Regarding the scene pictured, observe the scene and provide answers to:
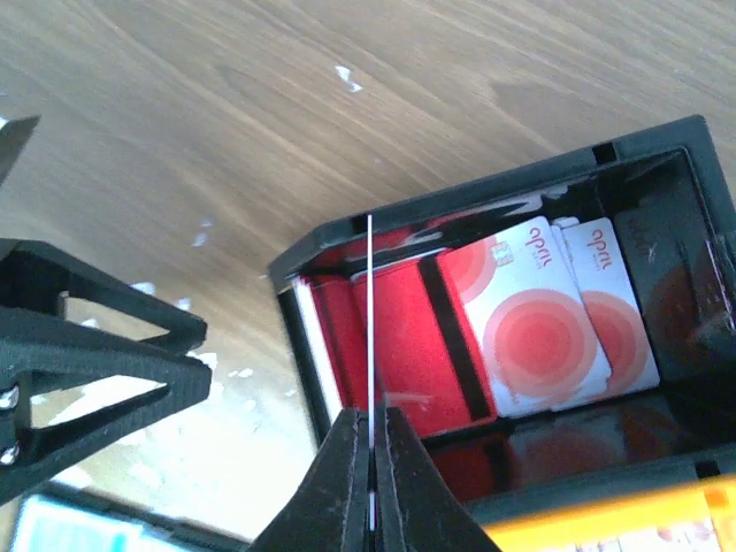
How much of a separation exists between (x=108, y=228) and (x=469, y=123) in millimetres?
218

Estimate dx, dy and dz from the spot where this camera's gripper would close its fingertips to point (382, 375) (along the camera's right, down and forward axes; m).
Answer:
(0.006, 0.017, 0.136)

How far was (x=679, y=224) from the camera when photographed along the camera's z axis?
171 mm

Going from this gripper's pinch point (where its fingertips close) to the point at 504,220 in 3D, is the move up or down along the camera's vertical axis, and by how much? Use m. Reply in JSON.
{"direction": "up", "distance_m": 0.059}

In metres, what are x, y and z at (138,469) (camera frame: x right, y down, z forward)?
(-0.135, 0.112, 0.260)

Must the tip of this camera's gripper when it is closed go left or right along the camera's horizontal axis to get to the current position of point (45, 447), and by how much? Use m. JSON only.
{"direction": "left", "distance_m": 0.111}

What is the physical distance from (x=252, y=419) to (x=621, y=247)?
21.4 centimetres

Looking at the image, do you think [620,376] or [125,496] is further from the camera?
[125,496]

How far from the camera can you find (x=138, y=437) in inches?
10.25

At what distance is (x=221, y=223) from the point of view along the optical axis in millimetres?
258

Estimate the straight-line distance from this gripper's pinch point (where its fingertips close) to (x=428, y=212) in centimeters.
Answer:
9.3

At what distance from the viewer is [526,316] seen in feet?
0.734

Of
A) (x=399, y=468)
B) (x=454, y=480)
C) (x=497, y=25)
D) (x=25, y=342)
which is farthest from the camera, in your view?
(x=497, y=25)

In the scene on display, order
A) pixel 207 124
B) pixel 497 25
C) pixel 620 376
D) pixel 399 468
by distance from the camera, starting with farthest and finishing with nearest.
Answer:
1. pixel 207 124
2. pixel 497 25
3. pixel 620 376
4. pixel 399 468

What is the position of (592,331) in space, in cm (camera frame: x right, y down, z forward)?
(10.9, 2.6, 21.9)

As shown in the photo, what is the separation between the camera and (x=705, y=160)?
0.502 ft

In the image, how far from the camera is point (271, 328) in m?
0.251

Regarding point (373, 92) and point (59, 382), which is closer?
point (59, 382)

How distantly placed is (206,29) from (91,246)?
14.7cm

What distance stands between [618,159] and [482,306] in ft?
0.311

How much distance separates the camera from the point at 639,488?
0.490 ft

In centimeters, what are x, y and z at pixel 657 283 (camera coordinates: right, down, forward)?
(12.8, 0.2, 19.9)

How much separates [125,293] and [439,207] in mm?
136

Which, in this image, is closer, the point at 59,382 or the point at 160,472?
the point at 59,382

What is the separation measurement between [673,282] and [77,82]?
0.342 metres

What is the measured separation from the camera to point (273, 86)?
0.256 metres

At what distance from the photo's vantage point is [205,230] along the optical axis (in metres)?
0.259
